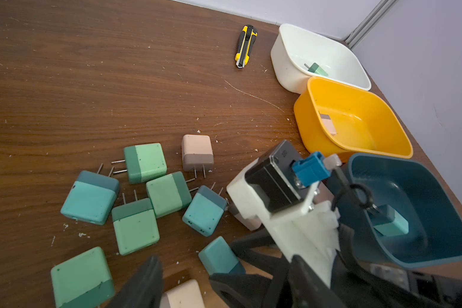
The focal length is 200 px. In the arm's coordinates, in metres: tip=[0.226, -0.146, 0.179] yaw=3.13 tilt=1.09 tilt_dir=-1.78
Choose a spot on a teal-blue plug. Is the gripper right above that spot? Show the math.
Teal-blue plug: at (219, 255)
Going straight down, the gripper lands at: (169, 275)
Offset right in the picture ≈ 0.044 m
Offset up in the picture ≈ 0.018 m
Picture right, in the arm's axes = (cos(yaw), sin(yaw)) = (cos(3.13), sin(3.13)) = (-1.000, 0.012)
Picture up, in the arm's axes = (-sin(yaw), cos(yaw)) = (-0.012, -1.000)
Move = offset right × picture right + offset up × picture up = 0.044 × (-1.000, 0.012) + 0.018 × (-0.012, -1.000) = (-0.044, -0.017) m
Goal = tip + move = (0.226, -0.146) + (-0.044, -0.017) = (0.182, -0.163) m
Distance to move = √((-0.044)² + (-0.017)²) = 0.047 m
Lined up (within 0.02 m)? 0.047 ≥ 0.02, so no
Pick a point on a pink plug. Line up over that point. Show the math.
Pink plug: at (184, 294)
Going straight down, the gripper lands at: (169, 275)
Offset right in the picture ≈ 0.012 m
Offset up in the picture ≈ -0.015 m
Picture right, in the arm's axes = (cos(yaw), sin(yaw)) = (cos(3.13), sin(3.13)) = (-1.000, 0.012)
Picture up, in the arm's axes = (-sin(yaw), cos(yaw)) = (-0.012, -1.000)
Move = offset right × picture right + offset up × picture up = 0.012 × (-1.000, 0.012) + (-0.015) × (-0.012, -1.000) = (-0.012, 0.015) m
Goal = tip + move = (0.226, -0.146) + (-0.012, 0.015) = (0.214, -0.131) m
Distance to move = √((-0.012)² + 0.015²) = 0.019 m
Lined up to begin with (within 0.02 m)? 0.019 < 0.02, so yes
